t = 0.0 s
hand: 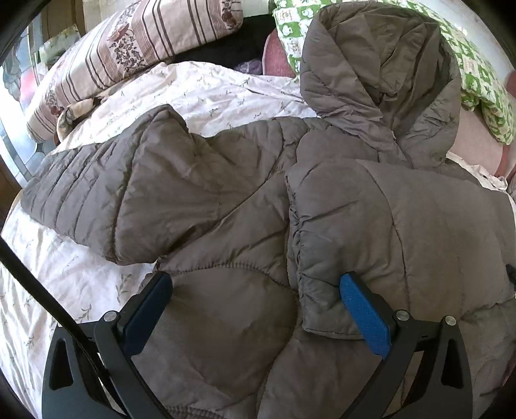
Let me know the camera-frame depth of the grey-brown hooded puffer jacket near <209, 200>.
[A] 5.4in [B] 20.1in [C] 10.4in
A
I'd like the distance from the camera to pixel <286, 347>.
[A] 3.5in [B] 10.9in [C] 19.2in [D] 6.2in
A
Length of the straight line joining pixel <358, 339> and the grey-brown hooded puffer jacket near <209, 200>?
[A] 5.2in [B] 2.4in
A
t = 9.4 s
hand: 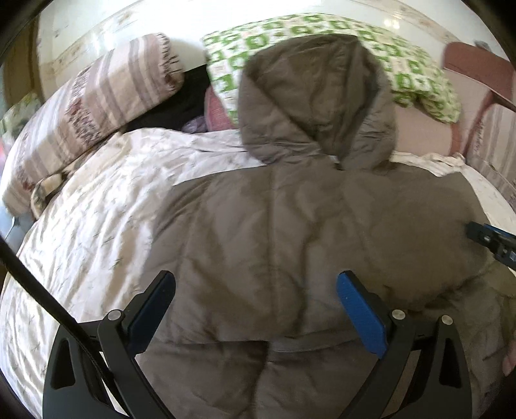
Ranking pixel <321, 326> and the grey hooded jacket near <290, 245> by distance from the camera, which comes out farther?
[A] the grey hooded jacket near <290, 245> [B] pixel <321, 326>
A
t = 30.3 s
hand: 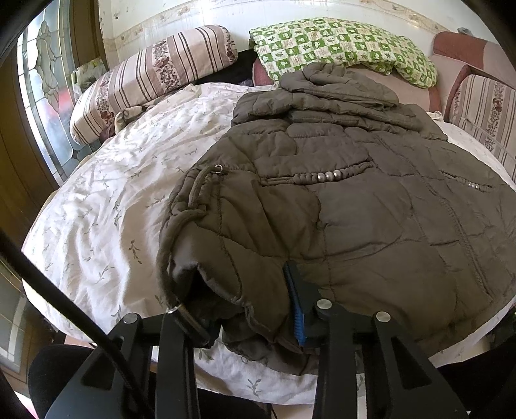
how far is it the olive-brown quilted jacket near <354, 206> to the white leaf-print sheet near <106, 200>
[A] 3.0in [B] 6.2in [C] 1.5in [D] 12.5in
D
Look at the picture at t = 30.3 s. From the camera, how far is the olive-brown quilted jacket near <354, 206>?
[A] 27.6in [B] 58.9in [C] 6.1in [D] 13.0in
C
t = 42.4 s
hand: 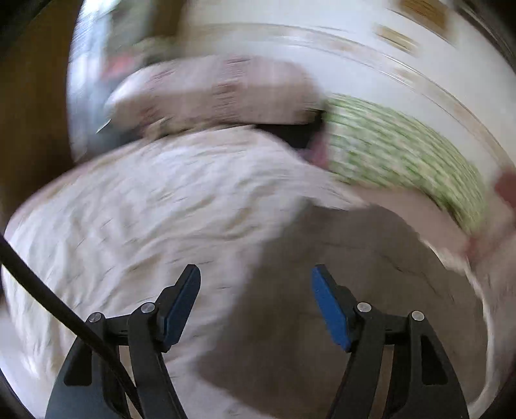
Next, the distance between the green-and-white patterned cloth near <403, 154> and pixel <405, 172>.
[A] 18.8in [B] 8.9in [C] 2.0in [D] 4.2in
C
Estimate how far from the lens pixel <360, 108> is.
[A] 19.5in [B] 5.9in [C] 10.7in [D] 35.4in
A
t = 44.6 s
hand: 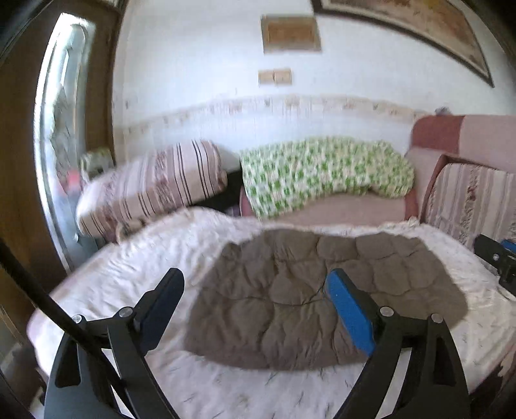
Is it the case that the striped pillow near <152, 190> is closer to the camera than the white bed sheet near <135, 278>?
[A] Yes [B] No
B
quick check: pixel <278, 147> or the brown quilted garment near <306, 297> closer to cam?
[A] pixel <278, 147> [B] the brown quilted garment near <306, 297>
B
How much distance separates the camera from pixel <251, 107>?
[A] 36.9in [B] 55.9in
A
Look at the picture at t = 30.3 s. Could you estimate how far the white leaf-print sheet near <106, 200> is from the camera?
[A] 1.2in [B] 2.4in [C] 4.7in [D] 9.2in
D
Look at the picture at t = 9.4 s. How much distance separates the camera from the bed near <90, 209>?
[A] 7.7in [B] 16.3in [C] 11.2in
C
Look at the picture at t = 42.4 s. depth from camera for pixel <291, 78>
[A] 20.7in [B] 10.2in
A
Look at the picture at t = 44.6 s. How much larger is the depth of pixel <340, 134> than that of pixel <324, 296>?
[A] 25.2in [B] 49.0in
A
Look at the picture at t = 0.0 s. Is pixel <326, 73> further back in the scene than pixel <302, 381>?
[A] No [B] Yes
B
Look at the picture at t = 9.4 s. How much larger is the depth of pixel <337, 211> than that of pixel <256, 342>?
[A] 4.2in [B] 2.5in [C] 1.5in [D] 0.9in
C
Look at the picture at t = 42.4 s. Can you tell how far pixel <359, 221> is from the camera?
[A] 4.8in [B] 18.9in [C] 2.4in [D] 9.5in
D
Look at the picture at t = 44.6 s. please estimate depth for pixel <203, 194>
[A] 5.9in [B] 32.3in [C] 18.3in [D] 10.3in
B
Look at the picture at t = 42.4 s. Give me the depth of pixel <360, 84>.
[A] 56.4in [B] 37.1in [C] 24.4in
C
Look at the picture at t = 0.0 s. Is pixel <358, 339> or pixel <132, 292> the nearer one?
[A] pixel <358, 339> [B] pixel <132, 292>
A
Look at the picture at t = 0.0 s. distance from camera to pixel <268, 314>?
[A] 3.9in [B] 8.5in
A
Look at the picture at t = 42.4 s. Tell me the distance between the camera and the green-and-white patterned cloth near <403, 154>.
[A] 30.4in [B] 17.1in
B
